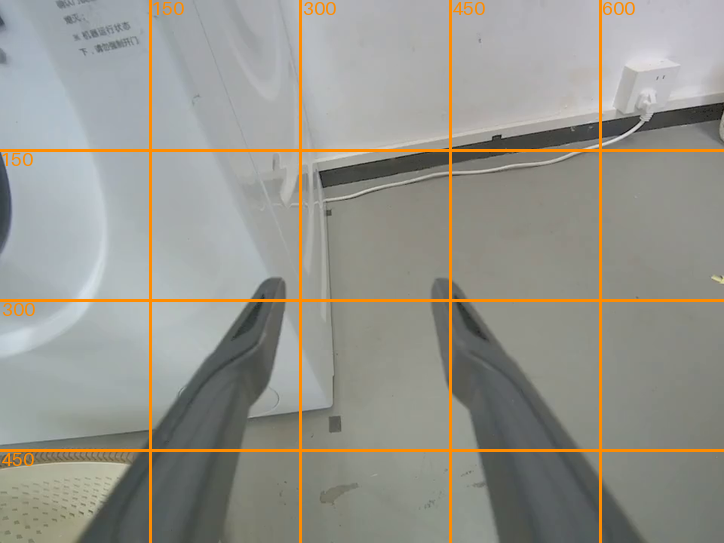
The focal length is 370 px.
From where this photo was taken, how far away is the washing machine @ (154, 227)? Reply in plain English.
23.7 cm.
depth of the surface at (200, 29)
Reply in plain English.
That's 20.1 cm.
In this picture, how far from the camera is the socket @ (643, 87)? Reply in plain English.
Looks like 72.4 cm.
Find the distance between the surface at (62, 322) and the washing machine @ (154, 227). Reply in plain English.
It comes to 16.1 cm.
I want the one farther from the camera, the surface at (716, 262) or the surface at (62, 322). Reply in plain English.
The surface at (716, 262), it's more distant.
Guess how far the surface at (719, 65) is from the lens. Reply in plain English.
Around 73.1 cm.
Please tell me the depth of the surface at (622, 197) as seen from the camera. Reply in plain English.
The depth is 69.0 cm.
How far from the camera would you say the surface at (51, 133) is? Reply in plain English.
Roughly 20.5 cm.
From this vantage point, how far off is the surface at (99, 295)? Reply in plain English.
Depth: 27.7 cm.
